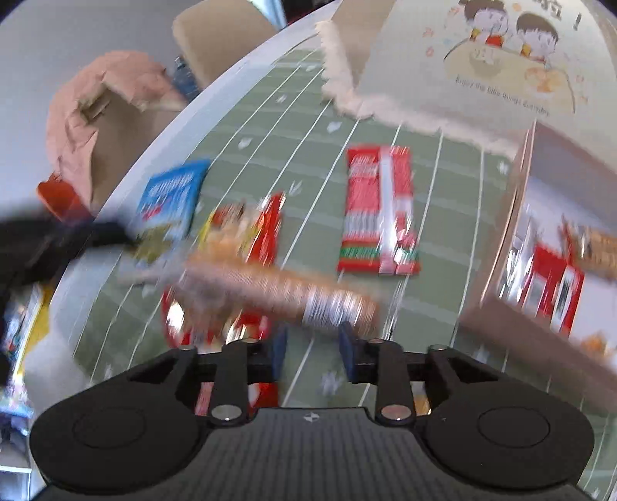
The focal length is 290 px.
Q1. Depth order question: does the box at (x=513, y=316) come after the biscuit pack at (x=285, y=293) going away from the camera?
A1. no

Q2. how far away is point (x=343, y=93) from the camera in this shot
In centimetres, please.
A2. 32.6cm from the camera.

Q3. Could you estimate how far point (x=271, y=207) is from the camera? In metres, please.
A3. Maybe 0.248m.

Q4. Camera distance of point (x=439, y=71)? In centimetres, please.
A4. 25.6cm, roughly.

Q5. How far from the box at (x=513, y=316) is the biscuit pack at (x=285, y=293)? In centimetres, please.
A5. That's roughly 14.5cm.

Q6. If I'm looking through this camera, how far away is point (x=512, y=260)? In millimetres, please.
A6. Its depth is about 196mm.

